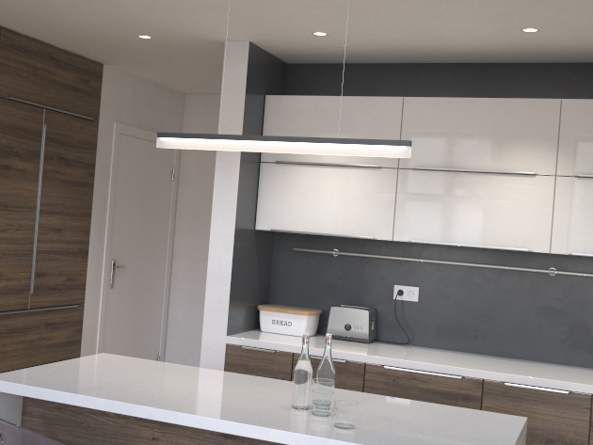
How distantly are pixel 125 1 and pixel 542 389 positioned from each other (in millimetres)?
2724

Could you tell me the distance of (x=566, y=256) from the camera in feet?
15.1

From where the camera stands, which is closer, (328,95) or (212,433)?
(212,433)

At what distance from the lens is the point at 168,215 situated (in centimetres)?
668

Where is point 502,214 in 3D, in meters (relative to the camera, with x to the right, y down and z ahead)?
(1.08, -0.04, 4.42)

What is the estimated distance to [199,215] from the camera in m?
6.72

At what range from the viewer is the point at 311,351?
446 centimetres

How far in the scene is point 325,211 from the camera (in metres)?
4.75

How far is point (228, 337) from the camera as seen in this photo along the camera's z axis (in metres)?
4.63

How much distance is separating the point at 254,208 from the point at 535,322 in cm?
170

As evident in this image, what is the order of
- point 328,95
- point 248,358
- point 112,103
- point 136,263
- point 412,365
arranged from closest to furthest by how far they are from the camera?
1. point 412,365
2. point 248,358
3. point 328,95
4. point 112,103
5. point 136,263

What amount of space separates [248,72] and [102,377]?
213 centimetres

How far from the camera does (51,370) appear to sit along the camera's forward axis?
3.24m

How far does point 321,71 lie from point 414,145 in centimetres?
89

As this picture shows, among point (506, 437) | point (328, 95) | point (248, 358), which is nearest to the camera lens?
point (506, 437)

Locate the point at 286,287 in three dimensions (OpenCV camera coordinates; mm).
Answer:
(-62, 401, 5160)

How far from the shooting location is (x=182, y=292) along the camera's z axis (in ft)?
22.1

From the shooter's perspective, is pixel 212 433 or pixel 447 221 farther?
pixel 447 221

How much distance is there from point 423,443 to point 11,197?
320 centimetres

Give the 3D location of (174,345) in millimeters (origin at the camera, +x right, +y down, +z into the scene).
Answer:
(-991, 1002, 6757)

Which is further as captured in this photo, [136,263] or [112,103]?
[136,263]

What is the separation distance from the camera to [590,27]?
12.7ft

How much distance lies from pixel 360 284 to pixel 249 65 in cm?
145
